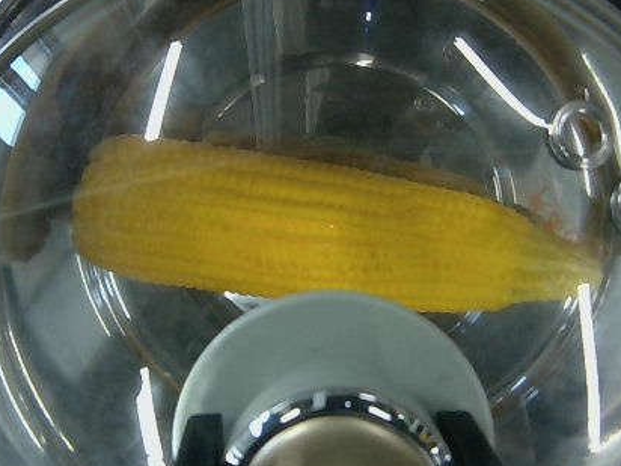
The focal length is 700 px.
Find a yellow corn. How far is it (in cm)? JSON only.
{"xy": [168, 211], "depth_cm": 22.7}
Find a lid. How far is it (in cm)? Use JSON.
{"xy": [395, 110], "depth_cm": 23.3}
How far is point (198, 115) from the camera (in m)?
0.235
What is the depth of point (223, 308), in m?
0.244
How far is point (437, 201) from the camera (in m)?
0.222
